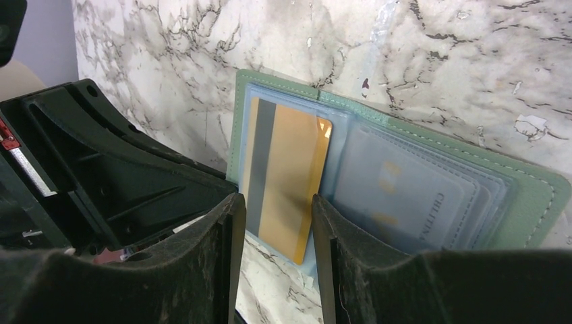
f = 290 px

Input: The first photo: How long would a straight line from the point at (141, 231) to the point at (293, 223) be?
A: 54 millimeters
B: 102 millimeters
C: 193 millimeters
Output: B
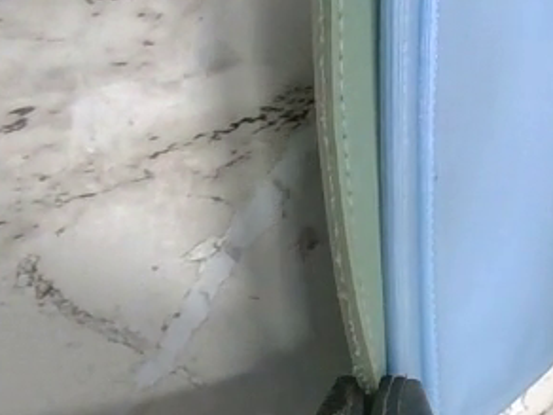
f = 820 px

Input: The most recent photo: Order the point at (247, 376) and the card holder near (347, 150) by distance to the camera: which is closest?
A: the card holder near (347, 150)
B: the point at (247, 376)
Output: A
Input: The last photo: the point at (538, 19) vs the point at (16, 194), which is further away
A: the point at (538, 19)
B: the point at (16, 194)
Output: A
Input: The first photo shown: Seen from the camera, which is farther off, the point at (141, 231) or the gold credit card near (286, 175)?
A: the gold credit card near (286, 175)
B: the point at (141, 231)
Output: B
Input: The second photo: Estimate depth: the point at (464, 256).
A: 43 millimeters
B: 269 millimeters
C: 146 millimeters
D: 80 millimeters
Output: C
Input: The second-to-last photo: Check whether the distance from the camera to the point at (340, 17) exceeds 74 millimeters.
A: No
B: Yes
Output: B
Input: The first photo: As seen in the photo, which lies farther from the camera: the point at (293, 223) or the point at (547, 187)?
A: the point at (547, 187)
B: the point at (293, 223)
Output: B
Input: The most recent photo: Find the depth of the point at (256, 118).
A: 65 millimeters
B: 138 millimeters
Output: B
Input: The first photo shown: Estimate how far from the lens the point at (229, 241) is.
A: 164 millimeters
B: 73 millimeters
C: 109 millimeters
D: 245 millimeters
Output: C
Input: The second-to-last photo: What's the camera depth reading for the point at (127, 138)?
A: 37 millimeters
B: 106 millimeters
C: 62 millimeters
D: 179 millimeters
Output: D
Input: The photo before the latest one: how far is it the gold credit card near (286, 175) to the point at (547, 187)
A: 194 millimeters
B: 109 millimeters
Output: B
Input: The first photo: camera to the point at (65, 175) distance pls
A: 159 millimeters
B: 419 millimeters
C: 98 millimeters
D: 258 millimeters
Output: A
